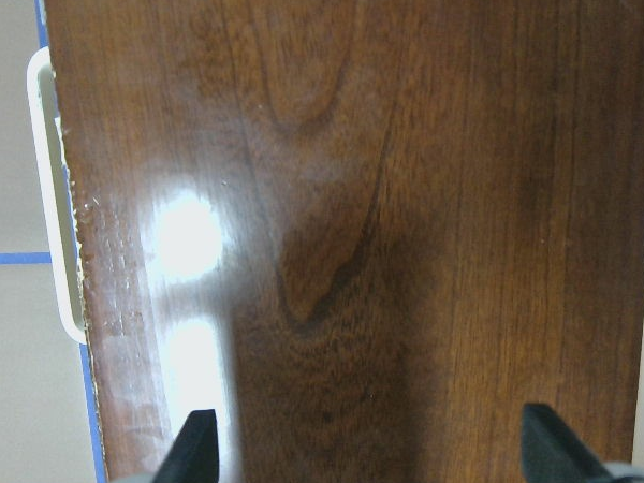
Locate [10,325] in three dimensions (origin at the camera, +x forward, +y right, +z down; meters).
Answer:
(0.456, -0.280, 0.076)

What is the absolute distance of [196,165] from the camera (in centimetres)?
19.7

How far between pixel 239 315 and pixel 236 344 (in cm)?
1.3

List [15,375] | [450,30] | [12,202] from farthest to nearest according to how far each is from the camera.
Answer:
[15,375]
[12,202]
[450,30]

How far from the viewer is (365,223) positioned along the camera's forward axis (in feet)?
0.662

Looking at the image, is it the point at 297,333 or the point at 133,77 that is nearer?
the point at 133,77

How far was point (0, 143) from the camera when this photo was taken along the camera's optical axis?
16.44 inches

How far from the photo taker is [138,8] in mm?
183

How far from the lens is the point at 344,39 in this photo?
0.604ft

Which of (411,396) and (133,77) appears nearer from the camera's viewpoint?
(133,77)

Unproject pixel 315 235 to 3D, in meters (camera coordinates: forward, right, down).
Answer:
(0.204, -0.003, -0.002)

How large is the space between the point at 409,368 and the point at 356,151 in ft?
0.317

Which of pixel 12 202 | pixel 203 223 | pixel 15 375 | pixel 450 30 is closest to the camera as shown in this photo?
pixel 450 30

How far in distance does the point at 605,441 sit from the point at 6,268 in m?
0.464

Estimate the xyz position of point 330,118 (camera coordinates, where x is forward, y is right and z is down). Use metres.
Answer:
(0.192, 0.003, -0.047)

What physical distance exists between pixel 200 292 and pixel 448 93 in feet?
0.417

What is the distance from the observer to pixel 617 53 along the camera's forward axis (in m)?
0.184

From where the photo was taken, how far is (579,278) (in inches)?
8.14

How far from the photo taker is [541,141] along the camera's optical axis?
19.2cm

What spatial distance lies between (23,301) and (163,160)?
0.333m

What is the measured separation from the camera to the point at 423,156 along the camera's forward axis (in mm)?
194

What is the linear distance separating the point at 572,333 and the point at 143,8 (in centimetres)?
21.5

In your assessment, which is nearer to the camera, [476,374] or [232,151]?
[232,151]
